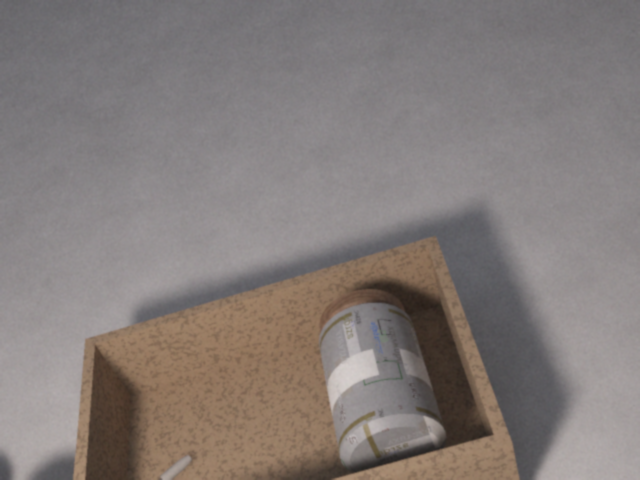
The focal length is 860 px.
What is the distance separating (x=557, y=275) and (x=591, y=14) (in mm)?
405

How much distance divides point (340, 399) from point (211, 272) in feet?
0.901

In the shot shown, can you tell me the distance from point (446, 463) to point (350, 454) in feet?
0.241

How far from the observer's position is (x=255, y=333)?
721 millimetres

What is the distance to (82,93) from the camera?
1.166 meters

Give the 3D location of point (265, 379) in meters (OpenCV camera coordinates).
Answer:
(-0.046, 0.117, 0.723)

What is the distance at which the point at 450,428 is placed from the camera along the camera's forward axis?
643 mm

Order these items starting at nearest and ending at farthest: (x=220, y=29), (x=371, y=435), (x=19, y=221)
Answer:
(x=371, y=435) < (x=19, y=221) < (x=220, y=29)

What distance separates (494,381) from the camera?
666mm

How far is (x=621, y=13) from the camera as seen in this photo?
97.1cm

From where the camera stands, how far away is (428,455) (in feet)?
1.802

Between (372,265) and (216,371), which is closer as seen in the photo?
(372,265)

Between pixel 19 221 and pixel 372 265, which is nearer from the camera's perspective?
pixel 372 265

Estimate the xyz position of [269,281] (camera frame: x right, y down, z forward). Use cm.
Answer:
(-4.8, 3.9, 81.0)

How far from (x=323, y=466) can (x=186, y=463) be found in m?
0.111

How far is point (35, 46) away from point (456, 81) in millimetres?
693

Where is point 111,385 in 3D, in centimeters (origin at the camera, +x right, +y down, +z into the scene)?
(-17.3, 12.1, 71.2)

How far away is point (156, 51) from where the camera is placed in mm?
1196

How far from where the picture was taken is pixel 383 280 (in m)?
0.701

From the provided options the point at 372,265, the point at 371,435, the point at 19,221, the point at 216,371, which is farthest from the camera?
the point at 19,221

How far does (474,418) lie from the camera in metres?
0.644

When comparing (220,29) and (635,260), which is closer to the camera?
(635,260)

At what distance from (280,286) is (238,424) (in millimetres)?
117
